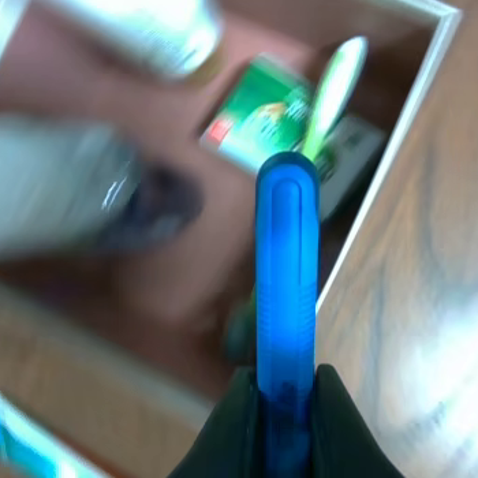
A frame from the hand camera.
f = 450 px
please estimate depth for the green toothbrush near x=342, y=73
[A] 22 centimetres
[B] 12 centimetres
A
